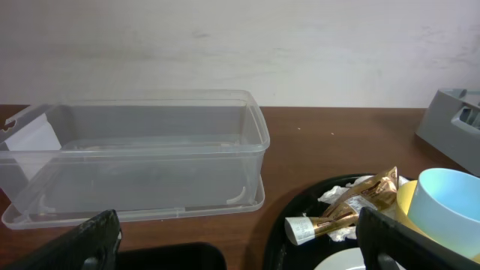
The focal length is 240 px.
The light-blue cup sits 22.1 cm from the camera.
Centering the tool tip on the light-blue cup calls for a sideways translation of 18.8 cm right.
